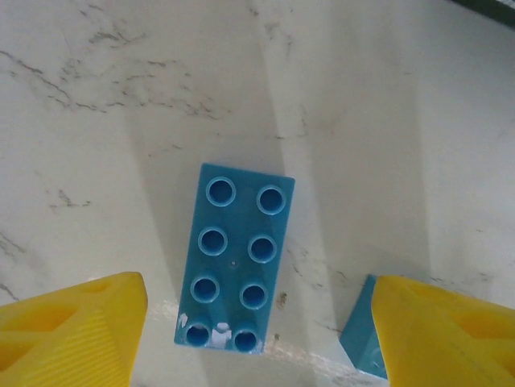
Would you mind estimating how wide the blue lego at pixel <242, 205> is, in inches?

Roughly 1.2 in

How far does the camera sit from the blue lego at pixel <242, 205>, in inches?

Roughly 4.0 in

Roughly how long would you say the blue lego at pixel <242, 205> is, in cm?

Roughly 6.1 cm

